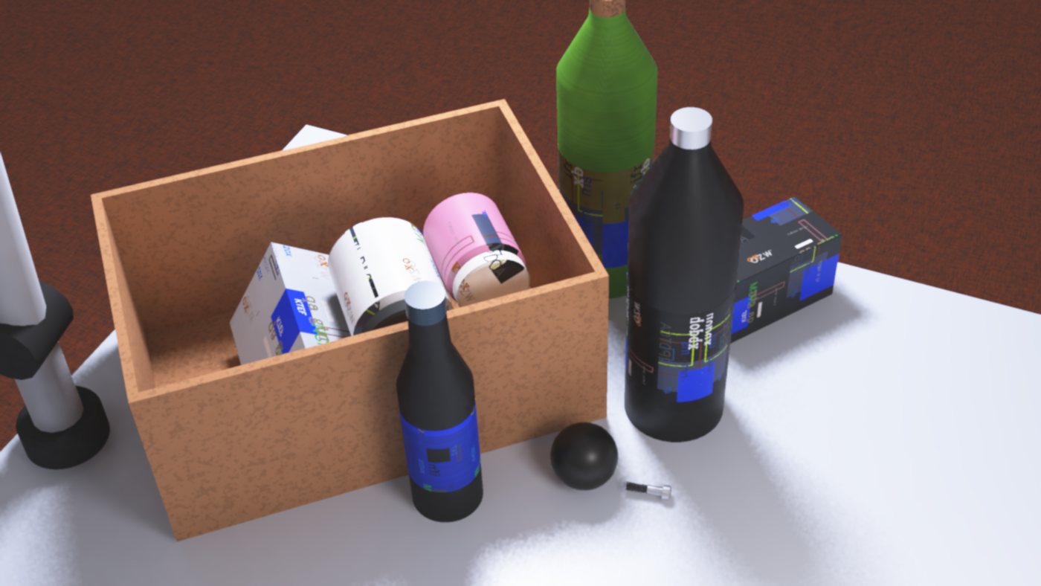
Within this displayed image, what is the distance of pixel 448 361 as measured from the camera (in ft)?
3.32

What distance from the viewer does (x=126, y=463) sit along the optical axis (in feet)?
3.86

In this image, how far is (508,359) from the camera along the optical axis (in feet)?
3.62

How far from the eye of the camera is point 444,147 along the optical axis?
4.142 feet

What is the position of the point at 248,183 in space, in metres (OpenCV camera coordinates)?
(-0.244, -0.098, 1.215)

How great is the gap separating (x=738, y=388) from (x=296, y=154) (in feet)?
1.47

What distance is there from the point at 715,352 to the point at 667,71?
5.734 ft

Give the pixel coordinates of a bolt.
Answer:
(650, 489)

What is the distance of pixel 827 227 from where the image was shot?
1.25 m

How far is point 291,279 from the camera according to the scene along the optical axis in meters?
1.17

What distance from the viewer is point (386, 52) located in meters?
2.87

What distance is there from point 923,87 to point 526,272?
1822 millimetres

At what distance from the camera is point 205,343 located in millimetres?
1277

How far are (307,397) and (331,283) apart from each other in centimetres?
16.8

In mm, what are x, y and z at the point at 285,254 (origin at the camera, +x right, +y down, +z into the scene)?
(-207, -34, 1197)

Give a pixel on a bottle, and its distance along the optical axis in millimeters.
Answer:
[438,412], 1025 millimeters

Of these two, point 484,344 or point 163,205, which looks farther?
point 163,205

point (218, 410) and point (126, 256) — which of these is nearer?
point (218, 410)
